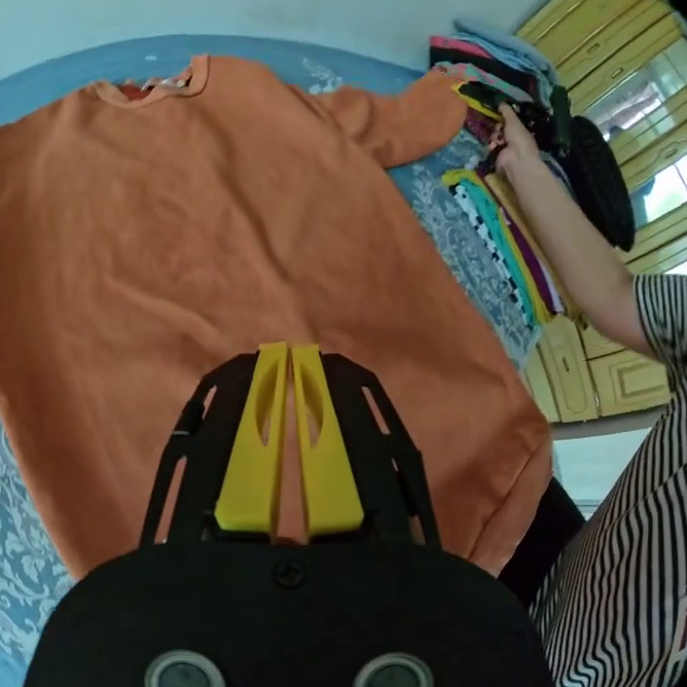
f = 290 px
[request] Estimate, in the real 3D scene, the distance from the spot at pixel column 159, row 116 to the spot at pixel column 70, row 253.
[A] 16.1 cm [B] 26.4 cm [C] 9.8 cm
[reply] [B]
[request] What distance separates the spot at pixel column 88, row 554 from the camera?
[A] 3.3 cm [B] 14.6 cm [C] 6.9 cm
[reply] [B]
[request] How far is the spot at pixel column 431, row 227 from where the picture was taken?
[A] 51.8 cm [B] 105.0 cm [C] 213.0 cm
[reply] [A]
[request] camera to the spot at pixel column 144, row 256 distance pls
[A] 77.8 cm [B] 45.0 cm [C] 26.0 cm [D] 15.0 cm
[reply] [C]
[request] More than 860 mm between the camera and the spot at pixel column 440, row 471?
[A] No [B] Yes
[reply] [A]
